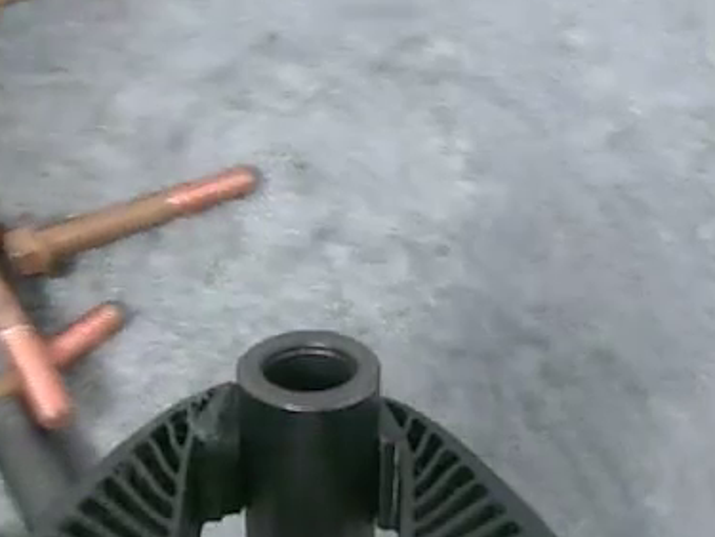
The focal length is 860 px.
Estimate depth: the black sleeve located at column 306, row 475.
11.8 cm.
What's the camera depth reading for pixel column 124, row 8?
30.5 cm.
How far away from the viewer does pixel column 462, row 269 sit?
26.4 cm.
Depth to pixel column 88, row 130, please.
28.3 cm.
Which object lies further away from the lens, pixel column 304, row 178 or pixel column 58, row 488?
Pixel column 304, row 178.
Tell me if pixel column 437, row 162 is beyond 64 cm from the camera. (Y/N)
N.
